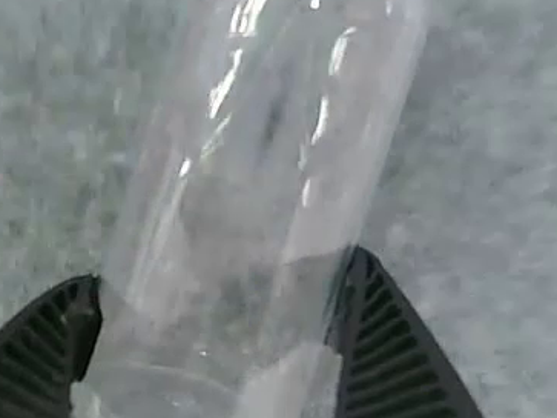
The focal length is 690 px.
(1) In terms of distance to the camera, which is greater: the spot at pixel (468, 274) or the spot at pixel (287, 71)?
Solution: spot at pixel (468, 274)
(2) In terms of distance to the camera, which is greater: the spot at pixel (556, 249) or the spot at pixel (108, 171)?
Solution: spot at pixel (556, 249)
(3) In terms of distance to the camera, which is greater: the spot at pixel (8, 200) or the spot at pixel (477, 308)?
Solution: spot at pixel (477, 308)
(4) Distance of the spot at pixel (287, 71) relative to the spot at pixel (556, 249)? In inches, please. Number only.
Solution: 5.9
